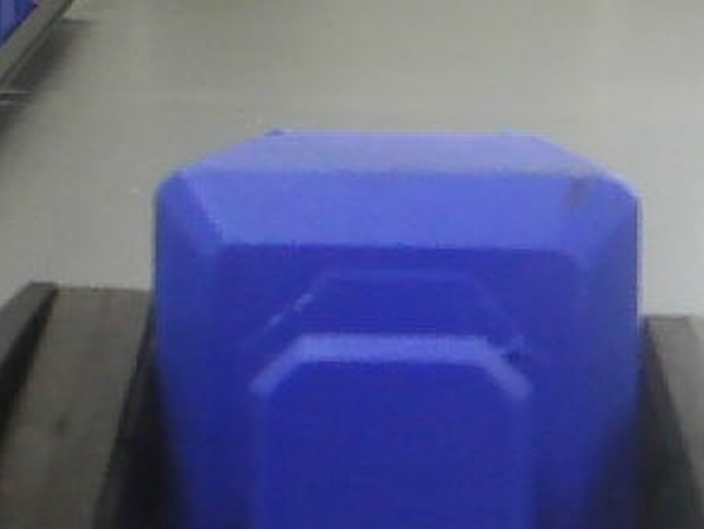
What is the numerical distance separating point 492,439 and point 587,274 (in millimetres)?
15

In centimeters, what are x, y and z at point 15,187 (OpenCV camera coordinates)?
(-62.1, -14.3, 219.9)

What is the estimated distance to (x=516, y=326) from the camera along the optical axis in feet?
0.303

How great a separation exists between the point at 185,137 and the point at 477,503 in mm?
2317

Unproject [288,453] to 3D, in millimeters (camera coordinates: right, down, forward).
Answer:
(-5, 14, 93)

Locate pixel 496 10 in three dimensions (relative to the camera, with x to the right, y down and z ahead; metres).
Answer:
(0.373, -0.651, 2.984)

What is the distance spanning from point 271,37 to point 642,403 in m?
2.791

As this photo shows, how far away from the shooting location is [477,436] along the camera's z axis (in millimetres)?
92

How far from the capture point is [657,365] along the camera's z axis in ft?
0.330

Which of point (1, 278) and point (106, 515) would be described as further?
point (1, 278)

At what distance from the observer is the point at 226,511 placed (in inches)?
3.85

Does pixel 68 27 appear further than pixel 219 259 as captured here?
Yes

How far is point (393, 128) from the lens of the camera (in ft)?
8.042

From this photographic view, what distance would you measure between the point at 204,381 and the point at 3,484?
1.7 cm

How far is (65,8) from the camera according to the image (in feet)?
8.789

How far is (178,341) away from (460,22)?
288.1 cm

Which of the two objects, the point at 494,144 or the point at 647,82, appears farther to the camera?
the point at 647,82

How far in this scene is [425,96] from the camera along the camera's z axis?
253.2cm

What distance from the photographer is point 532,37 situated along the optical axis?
2.819m

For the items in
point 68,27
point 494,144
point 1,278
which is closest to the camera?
point 494,144

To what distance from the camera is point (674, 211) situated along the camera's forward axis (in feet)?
6.918

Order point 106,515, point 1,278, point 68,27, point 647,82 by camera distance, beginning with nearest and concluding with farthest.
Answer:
point 106,515, point 1,278, point 647,82, point 68,27
